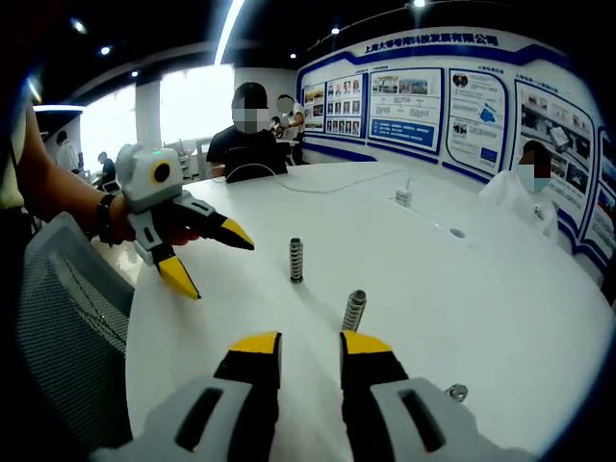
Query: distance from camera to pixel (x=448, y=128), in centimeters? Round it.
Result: 156 centimetres
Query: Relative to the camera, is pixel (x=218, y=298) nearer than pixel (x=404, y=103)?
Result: Yep
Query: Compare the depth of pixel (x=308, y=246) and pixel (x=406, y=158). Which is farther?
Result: Pixel (x=406, y=158)
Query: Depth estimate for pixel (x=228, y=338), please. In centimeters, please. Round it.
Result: 17 centimetres
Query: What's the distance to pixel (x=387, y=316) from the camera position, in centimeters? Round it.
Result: 20 centimetres
